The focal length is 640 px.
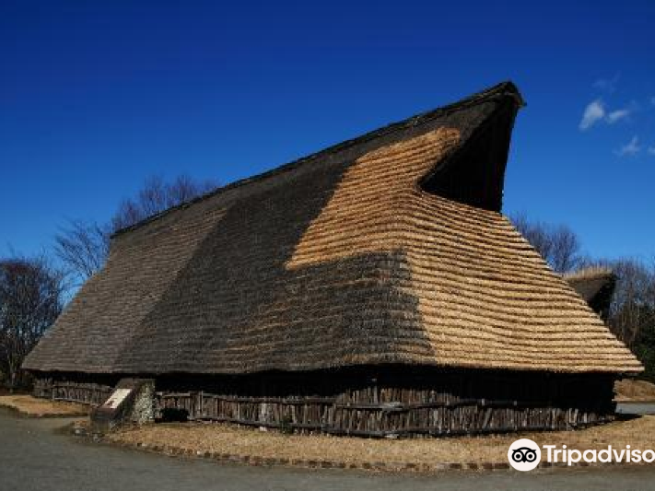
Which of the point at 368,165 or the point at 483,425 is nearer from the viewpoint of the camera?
the point at 483,425

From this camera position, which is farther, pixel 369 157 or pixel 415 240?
pixel 369 157

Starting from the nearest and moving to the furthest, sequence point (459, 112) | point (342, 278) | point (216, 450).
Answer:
point (216, 450)
point (342, 278)
point (459, 112)

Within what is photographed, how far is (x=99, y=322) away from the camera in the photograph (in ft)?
77.4

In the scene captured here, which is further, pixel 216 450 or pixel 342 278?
pixel 342 278

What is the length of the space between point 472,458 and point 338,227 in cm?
730

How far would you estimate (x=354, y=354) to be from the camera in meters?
12.4

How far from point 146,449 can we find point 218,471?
9.82ft

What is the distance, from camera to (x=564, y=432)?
14653 mm

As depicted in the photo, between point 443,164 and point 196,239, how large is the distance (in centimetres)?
1055

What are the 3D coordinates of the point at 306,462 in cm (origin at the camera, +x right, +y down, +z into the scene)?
(-36, 366, 1079)

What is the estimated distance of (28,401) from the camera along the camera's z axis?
25985 mm

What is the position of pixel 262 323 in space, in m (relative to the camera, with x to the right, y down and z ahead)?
(-1.57, 1.88, 15.39)

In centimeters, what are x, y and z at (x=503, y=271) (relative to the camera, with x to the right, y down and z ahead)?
(452, 66, 1653)

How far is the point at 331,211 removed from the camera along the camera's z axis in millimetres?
17845

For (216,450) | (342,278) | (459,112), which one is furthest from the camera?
(459,112)

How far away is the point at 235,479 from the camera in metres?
9.73

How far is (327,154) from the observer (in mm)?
22219

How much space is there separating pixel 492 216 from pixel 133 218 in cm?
3902

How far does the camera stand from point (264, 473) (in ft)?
33.3

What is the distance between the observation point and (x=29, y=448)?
1344 cm

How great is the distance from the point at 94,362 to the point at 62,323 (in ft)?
22.0

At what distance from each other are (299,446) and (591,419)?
7.96 metres
